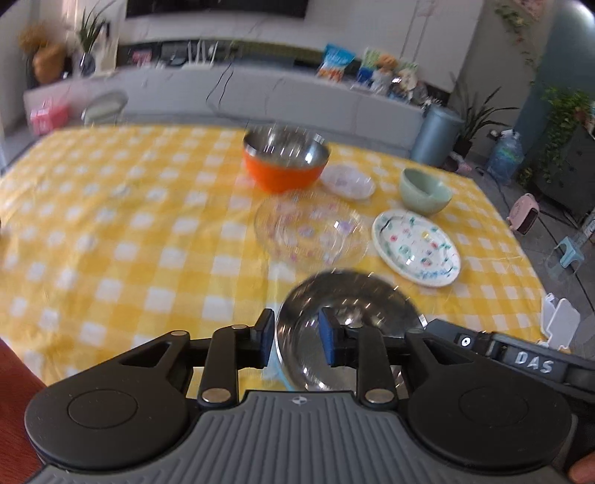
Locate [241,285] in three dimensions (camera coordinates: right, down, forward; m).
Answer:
(-0.060, 0.039, 0.289)

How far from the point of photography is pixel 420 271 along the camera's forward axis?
0.347m

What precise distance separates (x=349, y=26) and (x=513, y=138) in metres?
1.557

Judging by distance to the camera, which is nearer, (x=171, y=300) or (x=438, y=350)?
(x=438, y=350)

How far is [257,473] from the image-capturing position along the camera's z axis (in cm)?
3.7

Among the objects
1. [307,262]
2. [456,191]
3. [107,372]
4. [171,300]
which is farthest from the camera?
[456,191]

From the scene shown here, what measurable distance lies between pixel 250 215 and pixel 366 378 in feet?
1.059

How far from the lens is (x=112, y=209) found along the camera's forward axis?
1.071 feet

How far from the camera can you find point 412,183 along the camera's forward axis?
0.460m

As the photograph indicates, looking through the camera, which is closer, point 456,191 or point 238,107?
point 456,191

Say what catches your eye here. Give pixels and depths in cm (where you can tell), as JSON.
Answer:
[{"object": "small saucer", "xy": [348, 181], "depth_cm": 46.6}, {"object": "orange steel-lined bowl", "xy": [285, 162]}, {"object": "white painted plate", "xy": [417, 248], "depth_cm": 37.9}, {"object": "clear glass plate", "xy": [311, 233]}, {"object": "bin", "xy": [435, 136], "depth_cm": 145.0}, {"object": "green bowl", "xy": [426, 190]}]

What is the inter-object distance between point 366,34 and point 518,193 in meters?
1.797

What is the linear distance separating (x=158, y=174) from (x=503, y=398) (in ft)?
1.552

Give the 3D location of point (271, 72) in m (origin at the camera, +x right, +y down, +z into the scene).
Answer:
(-0.164, -1.069, 1.434)

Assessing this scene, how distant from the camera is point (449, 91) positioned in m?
1.595

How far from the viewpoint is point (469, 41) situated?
127.5cm

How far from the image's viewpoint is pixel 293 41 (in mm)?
1420

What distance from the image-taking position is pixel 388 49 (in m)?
1.430
